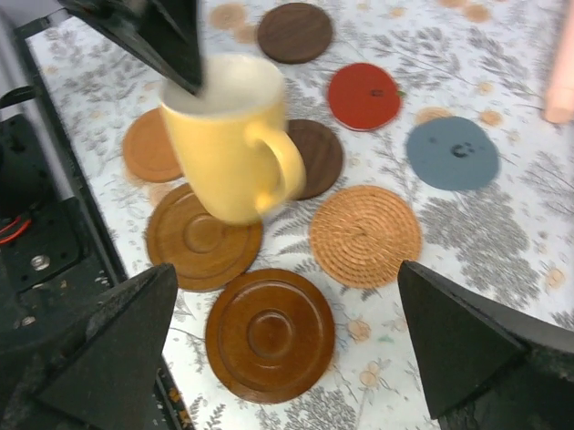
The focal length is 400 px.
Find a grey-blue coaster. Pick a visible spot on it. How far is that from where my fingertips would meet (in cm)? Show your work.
Where the fingertips would meet: pixel (286, 271), depth ≈ 14.9 cm
Grey-blue coaster: pixel (453, 152), depth ≈ 38.3 cm
Ahead = object depth - fingertip depth = 38.3 - 14.9 = 23.4 cm
Right of the fingertips ≈ 16.1 cm
Down from the fingertips ≈ -8.7 cm
Straight-line distance = √(ahead² + right² + down²) = √(23.4² + 16.1² + (-8.7)²) = 29.7 cm
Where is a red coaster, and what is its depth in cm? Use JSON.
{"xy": [363, 99], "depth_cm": 41.2}
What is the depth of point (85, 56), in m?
0.470
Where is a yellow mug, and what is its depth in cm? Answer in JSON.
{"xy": [238, 155], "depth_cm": 23.4}
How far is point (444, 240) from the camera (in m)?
0.353
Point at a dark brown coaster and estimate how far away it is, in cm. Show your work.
Location: (294, 34)
Edges: (257, 33), (333, 33)
Size in the image = 333 - 257 = 76 px
Real size ≈ 8.7 cm
Depth = focal length · real size / size in the image = 400 · 8.7 / 76 = 45.8 cm
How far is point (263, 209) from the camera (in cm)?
27.5
